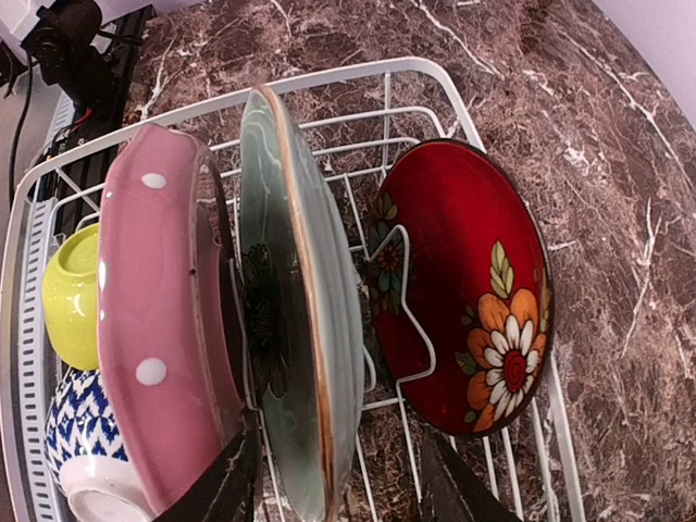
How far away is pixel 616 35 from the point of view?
1.214 feet

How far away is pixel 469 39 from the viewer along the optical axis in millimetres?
364

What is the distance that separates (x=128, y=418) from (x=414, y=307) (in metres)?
0.174

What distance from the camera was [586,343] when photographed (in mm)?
247

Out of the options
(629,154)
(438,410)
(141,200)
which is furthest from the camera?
(629,154)

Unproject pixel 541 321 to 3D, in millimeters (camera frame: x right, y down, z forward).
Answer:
(78, 23, 128)

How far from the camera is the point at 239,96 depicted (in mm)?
202

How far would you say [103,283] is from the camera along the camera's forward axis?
0.264ft

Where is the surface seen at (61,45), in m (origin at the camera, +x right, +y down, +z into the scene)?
(-0.278, -0.217, 0.258)

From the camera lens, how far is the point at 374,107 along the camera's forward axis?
0.333 m

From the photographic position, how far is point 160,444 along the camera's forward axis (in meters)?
0.082

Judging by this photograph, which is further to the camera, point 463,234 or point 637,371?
point 637,371

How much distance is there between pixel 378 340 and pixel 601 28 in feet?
1.791

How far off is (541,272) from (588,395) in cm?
19.0

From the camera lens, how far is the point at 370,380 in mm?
253

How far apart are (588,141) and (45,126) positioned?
660 mm

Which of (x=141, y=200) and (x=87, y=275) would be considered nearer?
(x=141, y=200)
